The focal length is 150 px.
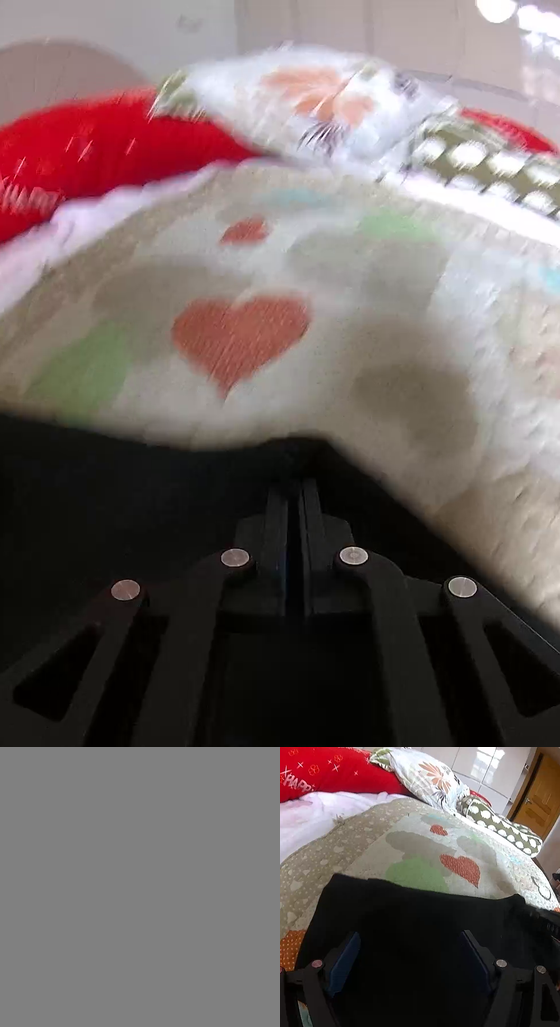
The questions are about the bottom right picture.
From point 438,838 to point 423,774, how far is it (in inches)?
12.27

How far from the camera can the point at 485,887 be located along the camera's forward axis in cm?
27.6

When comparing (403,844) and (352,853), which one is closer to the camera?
(352,853)

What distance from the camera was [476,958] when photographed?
0.259 feet

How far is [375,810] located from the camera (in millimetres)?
348

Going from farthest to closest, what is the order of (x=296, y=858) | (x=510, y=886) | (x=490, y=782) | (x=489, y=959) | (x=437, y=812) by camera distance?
(x=490, y=782)
(x=437, y=812)
(x=510, y=886)
(x=296, y=858)
(x=489, y=959)

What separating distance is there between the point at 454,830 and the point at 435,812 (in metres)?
0.150

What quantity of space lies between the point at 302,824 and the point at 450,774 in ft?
2.214

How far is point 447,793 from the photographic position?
1.792 feet

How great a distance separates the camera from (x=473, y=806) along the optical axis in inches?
20.68

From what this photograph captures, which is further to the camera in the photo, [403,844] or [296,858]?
[403,844]

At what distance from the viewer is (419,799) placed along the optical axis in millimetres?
551

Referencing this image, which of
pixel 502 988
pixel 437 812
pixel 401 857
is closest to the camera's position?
pixel 502 988

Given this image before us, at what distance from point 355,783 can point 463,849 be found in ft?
1.430

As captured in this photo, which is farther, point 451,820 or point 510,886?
point 451,820

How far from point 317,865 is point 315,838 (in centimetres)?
7.8

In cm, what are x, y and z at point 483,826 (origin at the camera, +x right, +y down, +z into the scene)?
(26.5, -24.5, 55.7)

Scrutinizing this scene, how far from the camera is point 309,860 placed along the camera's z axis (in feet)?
0.603

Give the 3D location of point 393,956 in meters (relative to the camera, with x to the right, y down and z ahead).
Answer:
(-0.020, 0.054, 0.109)

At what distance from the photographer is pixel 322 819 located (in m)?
0.267

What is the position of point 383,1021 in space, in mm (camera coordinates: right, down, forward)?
(-22, 91, 72)

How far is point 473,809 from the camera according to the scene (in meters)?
0.528

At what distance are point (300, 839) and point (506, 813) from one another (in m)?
2.921
